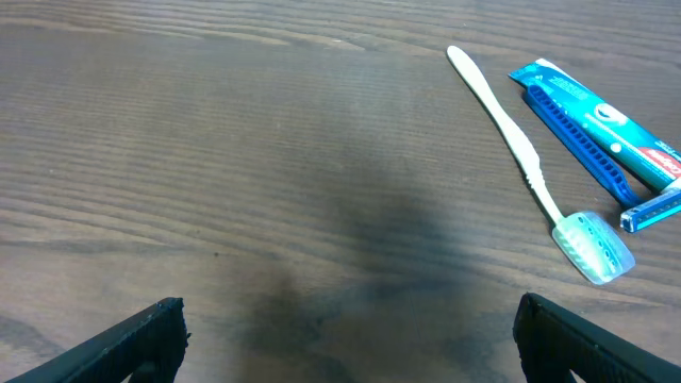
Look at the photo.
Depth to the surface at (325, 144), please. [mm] 230 mm.
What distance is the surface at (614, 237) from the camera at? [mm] 182 mm.
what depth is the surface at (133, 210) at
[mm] 209 mm.
